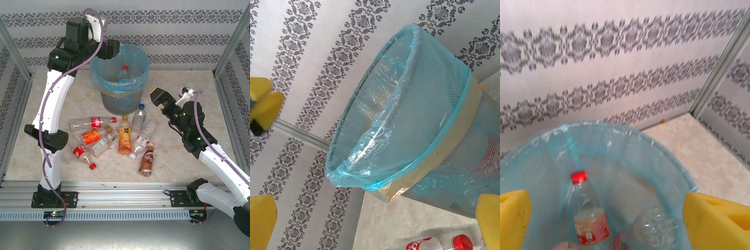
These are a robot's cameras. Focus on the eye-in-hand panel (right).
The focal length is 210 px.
Query: how far do the fingers have to go forward to get to the light-blue bag located at (614, 151)
In meters, please.
Result: 0.218 m
Query: Across and up/down, how far is the red label located at (592, 230) from where the TCP is pointing? In meters, please.
Result: 0.025 m left and 0.252 m down
Query: Suppose you drive the end effector forward by 0.076 m. Would you still come up short of the red label located at (592, 230)?
Result: Yes
Query: Should the TCP slide left or right to align with the light-blue bag located at (614, 151)?
Result: Right
